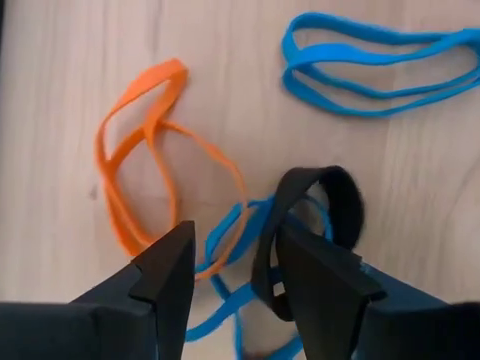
Q: Give the up/down error between the gripper's forward axis and the short orange stretch, measured in the wrist camera view.
A: Around 53 mm up, I think.
Q: By how much should the gripper move forward to bring its tips level with the short orange stretch?
A: 30 mm.
Q: If I wanted my jaws lined up with the short orange stretch, how far would I slide sideways?
A: Best guess: 25 mm left.
